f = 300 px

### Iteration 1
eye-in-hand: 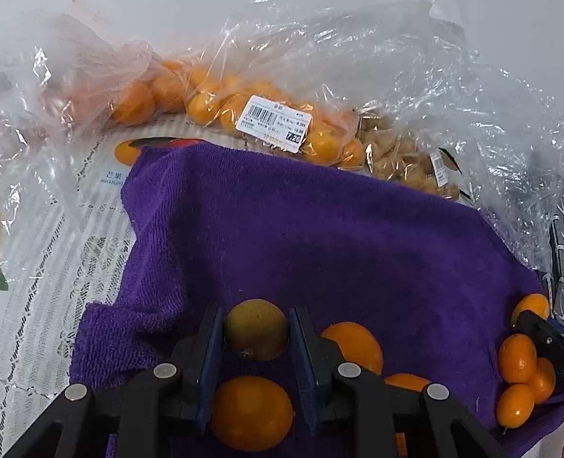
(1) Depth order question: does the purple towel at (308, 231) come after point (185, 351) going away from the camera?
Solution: yes
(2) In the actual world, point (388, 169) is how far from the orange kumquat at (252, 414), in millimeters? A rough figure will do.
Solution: 239
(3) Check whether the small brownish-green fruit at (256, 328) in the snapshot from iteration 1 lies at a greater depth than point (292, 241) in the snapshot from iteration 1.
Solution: no
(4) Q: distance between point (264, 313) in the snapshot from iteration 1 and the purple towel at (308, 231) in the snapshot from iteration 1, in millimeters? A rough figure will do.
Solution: 92

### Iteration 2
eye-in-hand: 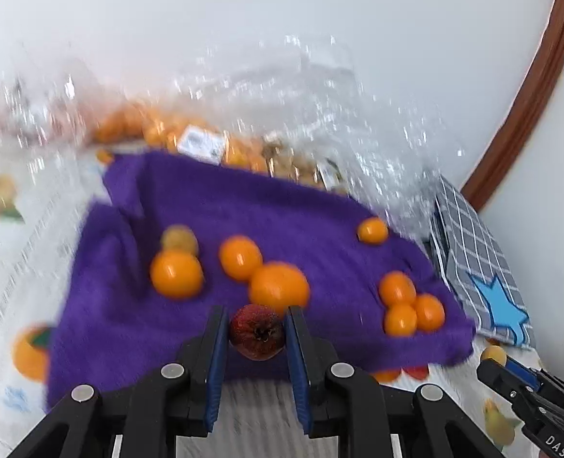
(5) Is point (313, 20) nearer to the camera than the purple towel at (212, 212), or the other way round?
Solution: purple towel at (212, 212)
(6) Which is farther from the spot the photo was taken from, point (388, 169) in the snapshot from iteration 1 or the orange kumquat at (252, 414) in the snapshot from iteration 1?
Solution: point (388, 169) in the snapshot from iteration 1

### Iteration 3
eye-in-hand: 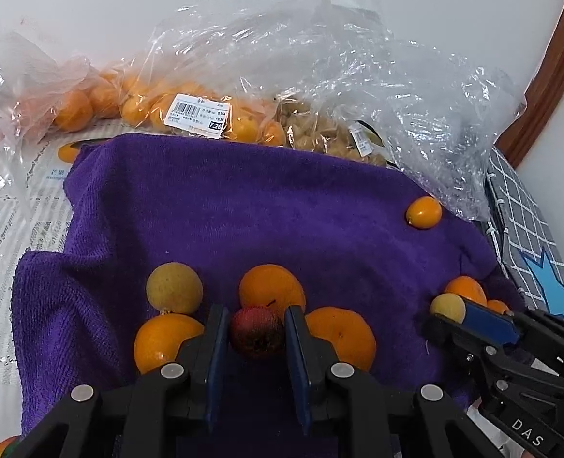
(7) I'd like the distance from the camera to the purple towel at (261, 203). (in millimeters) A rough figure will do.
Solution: 225

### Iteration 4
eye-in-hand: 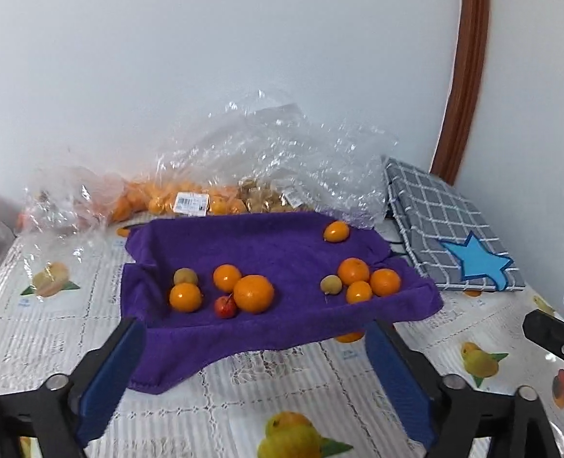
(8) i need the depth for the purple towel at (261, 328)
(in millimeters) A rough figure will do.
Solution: 264
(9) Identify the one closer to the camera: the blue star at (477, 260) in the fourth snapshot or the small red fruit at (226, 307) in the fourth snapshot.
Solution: small red fruit
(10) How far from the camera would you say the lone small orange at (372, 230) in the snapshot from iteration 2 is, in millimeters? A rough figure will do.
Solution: 357

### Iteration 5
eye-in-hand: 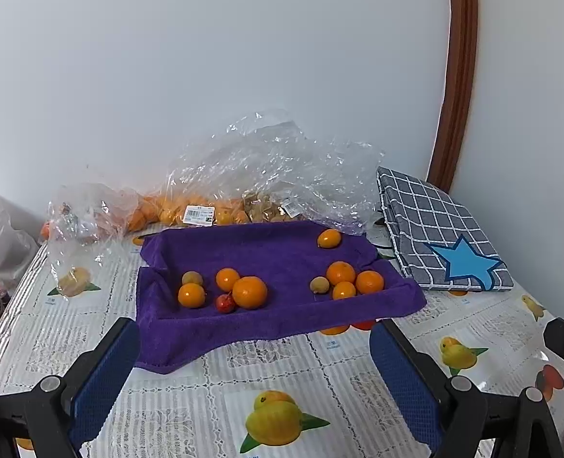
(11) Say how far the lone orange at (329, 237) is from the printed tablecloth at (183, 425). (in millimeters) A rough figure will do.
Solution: 368
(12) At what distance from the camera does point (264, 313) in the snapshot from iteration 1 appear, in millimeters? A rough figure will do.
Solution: 115

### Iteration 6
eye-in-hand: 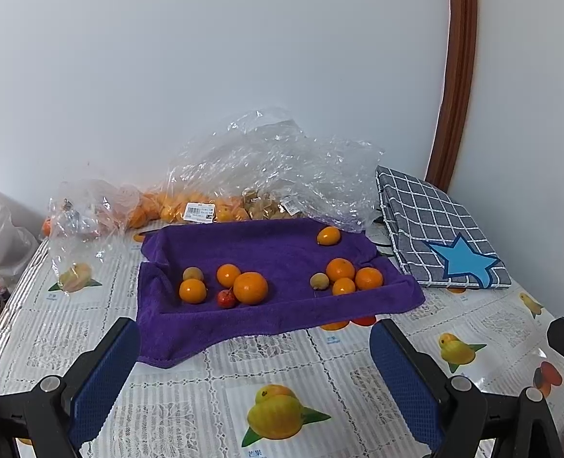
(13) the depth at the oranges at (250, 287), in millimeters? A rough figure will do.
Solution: 356
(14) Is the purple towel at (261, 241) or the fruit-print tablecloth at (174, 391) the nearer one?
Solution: fruit-print tablecloth
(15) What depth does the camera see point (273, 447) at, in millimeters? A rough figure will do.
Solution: 211
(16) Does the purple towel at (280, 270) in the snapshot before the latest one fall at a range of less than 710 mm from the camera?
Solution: yes
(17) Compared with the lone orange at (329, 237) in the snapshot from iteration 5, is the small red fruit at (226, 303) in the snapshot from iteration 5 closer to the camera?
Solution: yes
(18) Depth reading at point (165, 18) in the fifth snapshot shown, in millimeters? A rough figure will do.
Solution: 427
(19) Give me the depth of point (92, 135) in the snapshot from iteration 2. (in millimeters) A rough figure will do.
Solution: 282
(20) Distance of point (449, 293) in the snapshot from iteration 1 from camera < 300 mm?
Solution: yes
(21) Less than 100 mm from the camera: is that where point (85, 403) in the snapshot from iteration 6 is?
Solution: yes
